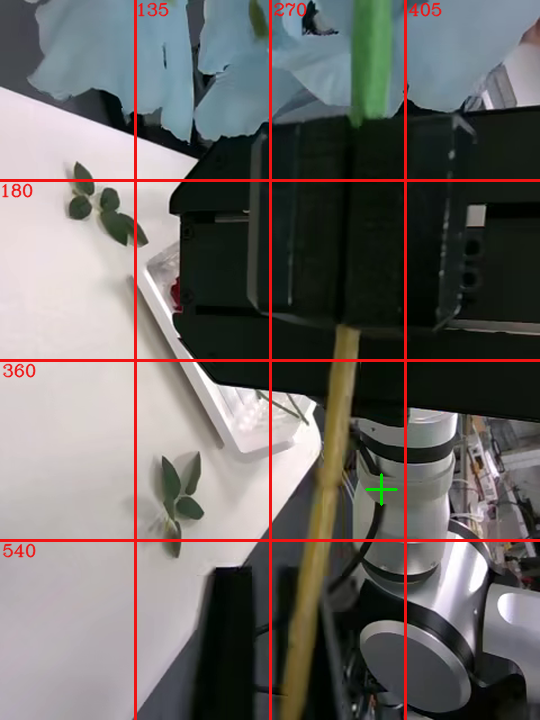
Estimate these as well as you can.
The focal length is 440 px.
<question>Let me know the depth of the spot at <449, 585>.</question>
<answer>About 0.322 m.</answer>
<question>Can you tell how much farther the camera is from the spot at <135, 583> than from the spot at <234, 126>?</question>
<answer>About 0.377 m.</answer>
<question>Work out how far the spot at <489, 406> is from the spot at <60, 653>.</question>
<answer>About 0.467 m.</answer>
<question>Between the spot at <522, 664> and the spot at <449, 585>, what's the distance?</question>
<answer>About 0.060 m.</answer>
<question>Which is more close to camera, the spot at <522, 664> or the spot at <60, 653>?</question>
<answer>The spot at <522, 664>.</answer>
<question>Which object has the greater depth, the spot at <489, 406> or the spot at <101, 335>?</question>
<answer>The spot at <101, 335>.</answer>
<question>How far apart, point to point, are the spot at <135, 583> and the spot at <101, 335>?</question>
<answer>About 0.301 m.</answer>
